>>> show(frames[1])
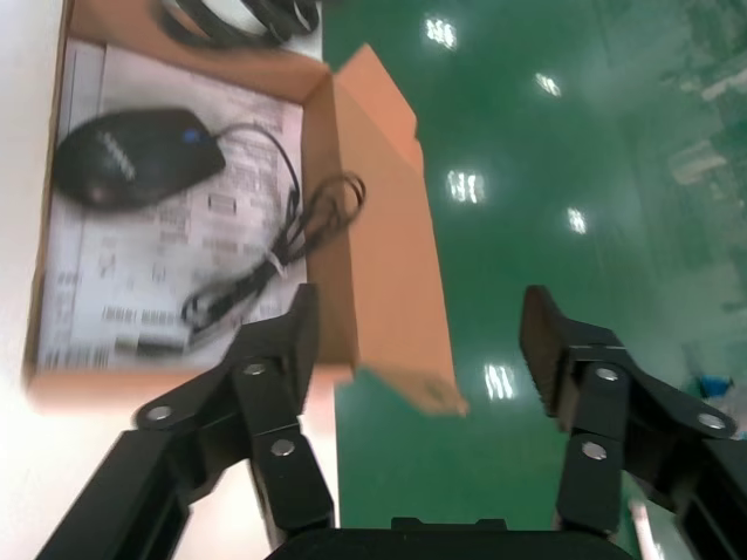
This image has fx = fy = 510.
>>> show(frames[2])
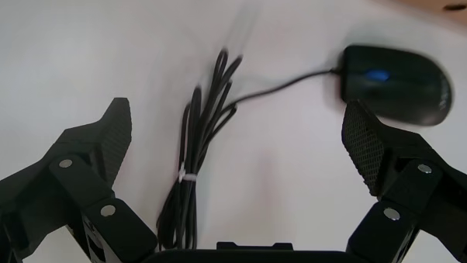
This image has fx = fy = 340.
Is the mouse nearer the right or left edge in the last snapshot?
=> Right.
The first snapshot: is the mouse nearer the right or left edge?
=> Left.
